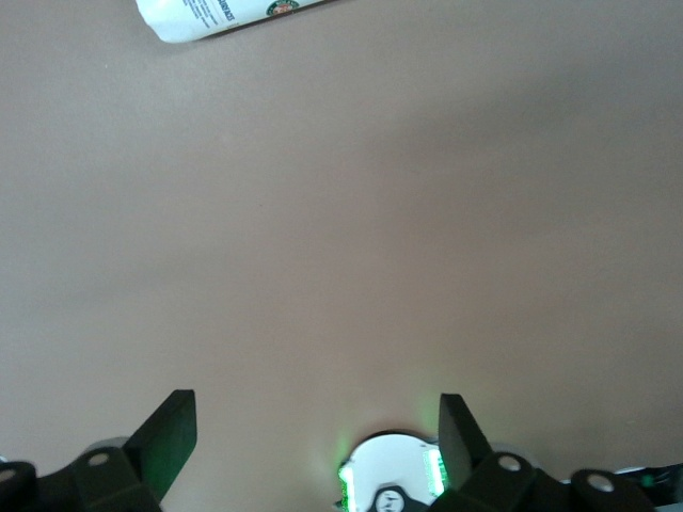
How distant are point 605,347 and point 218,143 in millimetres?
610

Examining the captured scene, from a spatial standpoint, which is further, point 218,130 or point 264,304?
point 264,304

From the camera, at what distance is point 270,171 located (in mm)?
484

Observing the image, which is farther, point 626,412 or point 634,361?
point 626,412

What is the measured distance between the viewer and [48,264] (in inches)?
21.21

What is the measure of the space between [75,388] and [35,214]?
294 millimetres

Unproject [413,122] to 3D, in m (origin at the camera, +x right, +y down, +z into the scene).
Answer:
(0.076, -0.154, 0.459)

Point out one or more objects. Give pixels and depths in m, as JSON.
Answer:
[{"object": "white ball can", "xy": [224, 16], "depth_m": 0.360}]

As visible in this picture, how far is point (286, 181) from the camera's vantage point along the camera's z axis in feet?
1.607

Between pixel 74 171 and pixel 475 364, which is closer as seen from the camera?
pixel 74 171

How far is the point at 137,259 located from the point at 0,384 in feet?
1.116

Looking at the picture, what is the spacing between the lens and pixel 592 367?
630 mm

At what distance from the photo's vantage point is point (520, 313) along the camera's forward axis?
581mm

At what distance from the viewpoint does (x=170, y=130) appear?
1.513 feet

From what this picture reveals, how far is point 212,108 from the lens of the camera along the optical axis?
17.74 inches

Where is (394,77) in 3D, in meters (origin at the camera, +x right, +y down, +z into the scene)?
(0.052, -0.195, 0.437)

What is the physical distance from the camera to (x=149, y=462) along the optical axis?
11.6 cm

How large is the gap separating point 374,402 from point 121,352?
0.392 meters
